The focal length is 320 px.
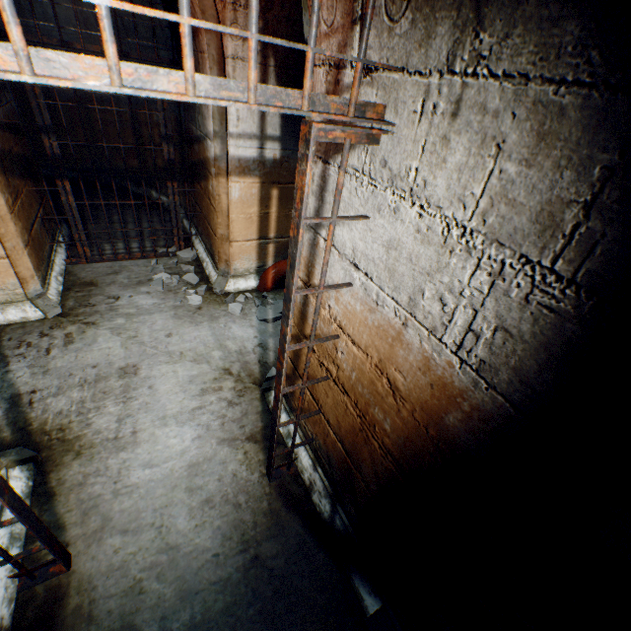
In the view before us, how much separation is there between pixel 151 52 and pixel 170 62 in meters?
1.91

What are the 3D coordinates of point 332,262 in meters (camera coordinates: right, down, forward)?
(0.08, -0.25, 1.51)

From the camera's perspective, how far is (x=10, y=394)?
2381 mm

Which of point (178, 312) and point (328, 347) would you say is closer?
point (328, 347)

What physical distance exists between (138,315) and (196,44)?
2601 mm

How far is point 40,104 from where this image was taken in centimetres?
296

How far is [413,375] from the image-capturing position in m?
1.15

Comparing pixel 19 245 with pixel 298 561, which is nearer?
pixel 298 561

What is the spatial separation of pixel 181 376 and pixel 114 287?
1.67 meters

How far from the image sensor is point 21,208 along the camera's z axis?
294cm

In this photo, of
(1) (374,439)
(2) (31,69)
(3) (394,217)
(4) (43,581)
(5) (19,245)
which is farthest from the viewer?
(5) (19,245)

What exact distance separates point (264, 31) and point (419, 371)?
304 cm

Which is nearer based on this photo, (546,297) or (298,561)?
(546,297)

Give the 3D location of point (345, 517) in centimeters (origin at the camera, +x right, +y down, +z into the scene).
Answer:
(18, 120, 188)

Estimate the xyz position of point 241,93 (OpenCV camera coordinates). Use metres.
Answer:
(-0.19, -0.58, 0.82)

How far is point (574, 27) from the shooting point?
57 cm

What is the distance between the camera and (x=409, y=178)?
101 cm

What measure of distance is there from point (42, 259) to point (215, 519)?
318 cm

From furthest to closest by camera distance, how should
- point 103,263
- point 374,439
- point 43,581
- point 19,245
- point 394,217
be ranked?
point 103,263 → point 19,245 → point 43,581 → point 374,439 → point 394,217

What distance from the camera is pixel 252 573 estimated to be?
5.72ft

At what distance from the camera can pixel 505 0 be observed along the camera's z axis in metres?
0.65

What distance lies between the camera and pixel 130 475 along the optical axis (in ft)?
6.73

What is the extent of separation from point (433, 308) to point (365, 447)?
860 millimetres
